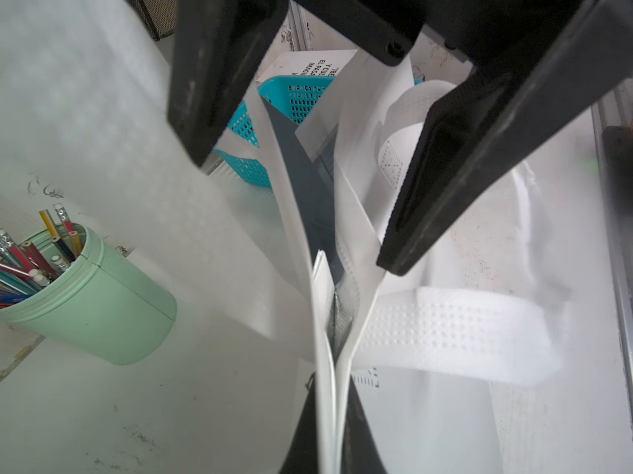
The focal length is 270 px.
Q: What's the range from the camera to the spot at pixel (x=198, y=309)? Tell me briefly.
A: 40.6 cm from the camera.
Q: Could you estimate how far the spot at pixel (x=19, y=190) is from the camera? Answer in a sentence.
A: The depth is 41.7 cm.
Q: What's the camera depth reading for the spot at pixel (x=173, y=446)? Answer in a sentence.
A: It's 30.6 cm away.
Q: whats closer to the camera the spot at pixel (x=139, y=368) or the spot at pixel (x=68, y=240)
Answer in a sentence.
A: The spot at pixel (x=68, y=240) sits closer.
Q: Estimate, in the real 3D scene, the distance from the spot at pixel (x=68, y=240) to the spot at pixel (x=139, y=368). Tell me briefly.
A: approx 18.0 cm
